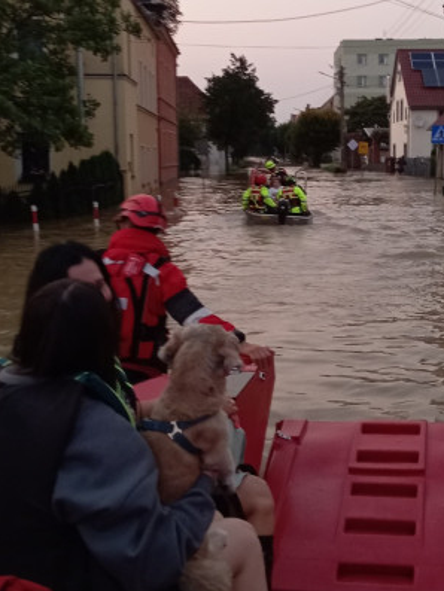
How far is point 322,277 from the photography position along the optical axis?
14.2 m

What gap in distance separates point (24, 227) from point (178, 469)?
21143 mm

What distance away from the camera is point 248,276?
47.0ft

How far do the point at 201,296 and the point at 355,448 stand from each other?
8253 mm

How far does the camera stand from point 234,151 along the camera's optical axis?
77097mm

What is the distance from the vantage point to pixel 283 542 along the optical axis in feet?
11.7

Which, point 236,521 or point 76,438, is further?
point 236,521

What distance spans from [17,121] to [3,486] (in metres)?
18.9

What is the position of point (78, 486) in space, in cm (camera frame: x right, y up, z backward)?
(-28, -37, -191)

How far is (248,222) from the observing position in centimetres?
2360

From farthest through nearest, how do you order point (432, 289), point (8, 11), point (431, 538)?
1. point (8, 11)
2. point (432, 289)
3. point (431, 538)

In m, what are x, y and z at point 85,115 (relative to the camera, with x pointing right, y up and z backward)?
(-3.26, 4.32, -22.78)

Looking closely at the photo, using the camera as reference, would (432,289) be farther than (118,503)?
Yes

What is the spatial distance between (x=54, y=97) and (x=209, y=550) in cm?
1943

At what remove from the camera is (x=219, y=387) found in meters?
2.47

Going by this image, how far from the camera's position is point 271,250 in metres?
17.7

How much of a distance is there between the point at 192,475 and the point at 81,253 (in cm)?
98

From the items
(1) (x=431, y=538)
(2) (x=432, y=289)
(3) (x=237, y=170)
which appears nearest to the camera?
(1) (x=431, y=538)

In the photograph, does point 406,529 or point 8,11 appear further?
point 8,11

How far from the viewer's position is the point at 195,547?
2120 millimetres

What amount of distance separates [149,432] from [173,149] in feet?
168

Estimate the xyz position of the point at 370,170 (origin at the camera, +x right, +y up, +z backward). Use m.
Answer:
(9.99, 8.43, -63.56)

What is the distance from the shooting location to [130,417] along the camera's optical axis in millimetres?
2155
